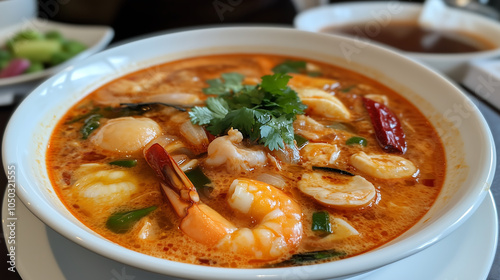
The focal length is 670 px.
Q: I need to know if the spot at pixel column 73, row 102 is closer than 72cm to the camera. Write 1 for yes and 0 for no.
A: 1
